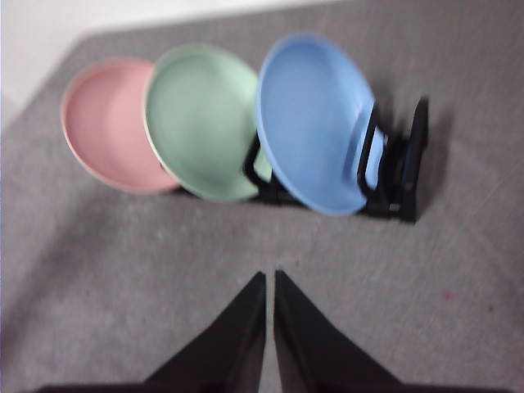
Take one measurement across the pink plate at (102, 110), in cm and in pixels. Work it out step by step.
Actual size ≈ 18.2 cm
Edges: (101, 63), (127, 190)
Size in the image = √((127 - 101)² + (190 - 63)²) = 130 px
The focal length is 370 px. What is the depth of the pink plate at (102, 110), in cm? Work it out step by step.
Depth = focal length × actual size / size in the image = 370 × 18.2 / 130 = 51.8 cm
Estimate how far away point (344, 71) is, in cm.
43.8
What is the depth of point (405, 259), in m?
0.393
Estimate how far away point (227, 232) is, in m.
0.487
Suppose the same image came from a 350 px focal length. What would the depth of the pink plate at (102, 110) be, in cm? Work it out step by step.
Depth = focal length × actual size / size in the image = 350 × 18.2 / 130 = 49.0 cm
